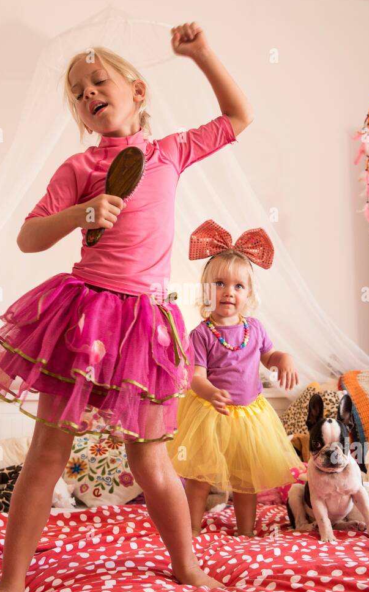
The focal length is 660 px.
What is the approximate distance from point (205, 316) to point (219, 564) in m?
0.88

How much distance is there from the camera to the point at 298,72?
13.2 ft

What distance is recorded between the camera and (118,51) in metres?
3.03

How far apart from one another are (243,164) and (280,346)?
1.21m

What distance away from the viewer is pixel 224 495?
93.5 inches

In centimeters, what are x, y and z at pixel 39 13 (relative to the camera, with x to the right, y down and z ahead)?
(-79, -155, 369)

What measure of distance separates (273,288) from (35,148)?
49.7 inches

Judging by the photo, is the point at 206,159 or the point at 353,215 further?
the point at 353,215

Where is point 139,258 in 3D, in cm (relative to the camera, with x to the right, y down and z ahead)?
(-9, -8, 139)

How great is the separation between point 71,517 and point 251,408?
0.66 metres

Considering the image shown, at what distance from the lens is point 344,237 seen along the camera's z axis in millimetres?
3934

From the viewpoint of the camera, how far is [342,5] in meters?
4.15

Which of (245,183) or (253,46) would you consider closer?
(245,183)

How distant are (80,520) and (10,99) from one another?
7.87 feet

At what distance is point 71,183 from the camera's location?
1409 mm

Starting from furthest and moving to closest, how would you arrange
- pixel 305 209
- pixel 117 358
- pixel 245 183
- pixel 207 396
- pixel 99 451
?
pixel 305 209
pixel 245 183
pixel 99 451
pixel 207 396
pixel 117 358

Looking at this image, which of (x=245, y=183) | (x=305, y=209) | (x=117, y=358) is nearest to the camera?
(x=117, y=358)

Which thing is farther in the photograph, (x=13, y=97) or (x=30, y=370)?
(x=13, y=97)

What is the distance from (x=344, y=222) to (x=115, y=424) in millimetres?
2992

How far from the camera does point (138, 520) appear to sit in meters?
1.95

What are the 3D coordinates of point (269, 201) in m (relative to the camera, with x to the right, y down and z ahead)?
(0.49, -0.54, 3.85)

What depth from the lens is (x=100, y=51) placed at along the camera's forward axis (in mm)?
1504

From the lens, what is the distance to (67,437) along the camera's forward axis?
130cm
